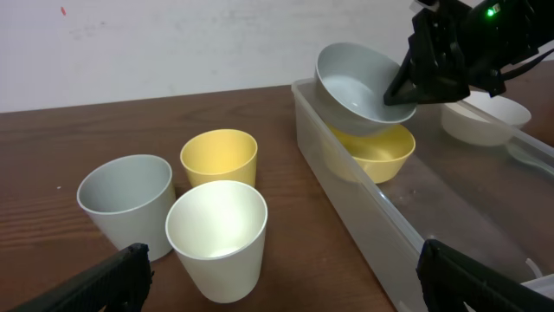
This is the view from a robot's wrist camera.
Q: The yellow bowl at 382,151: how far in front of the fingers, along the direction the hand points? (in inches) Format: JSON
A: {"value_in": 10.8}
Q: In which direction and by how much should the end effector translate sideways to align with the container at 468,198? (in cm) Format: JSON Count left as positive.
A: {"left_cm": -23.2}
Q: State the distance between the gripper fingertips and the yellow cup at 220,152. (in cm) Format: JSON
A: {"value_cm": 23.4}
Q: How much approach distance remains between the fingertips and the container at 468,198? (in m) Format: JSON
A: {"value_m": 0.213}
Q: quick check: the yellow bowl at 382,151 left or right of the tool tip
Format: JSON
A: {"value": "right"}
